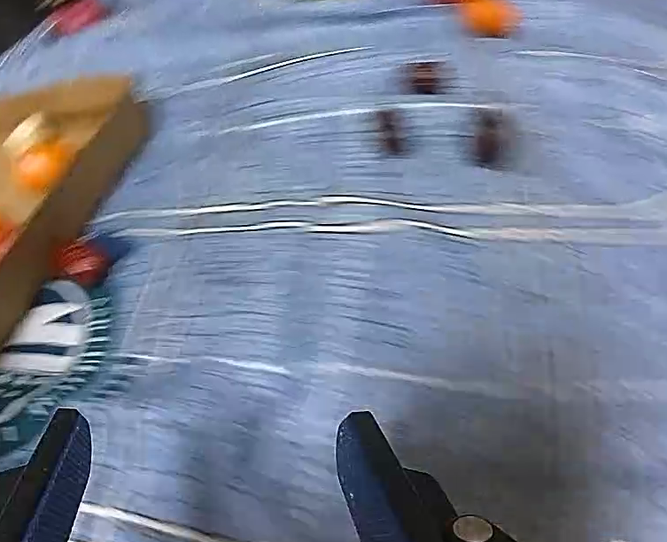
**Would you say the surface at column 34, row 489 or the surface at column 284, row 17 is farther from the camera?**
surface at column 284, row 17

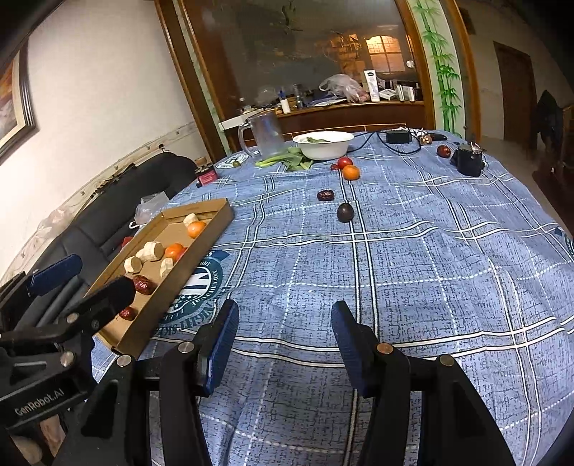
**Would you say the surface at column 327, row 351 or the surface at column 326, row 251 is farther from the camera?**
surface at column 326, row 251

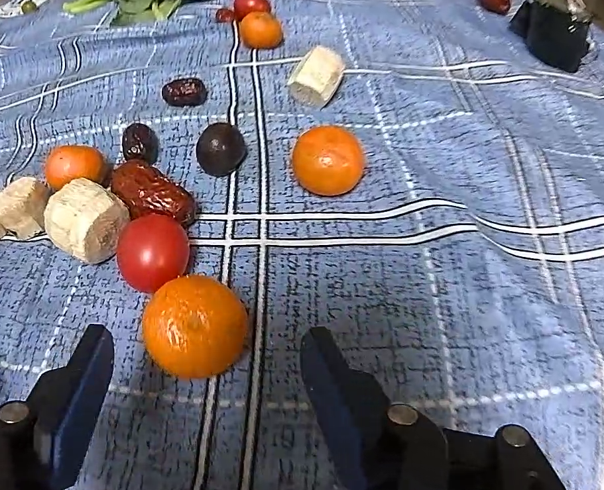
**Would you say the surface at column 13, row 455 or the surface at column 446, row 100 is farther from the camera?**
surface at column 446, row 100

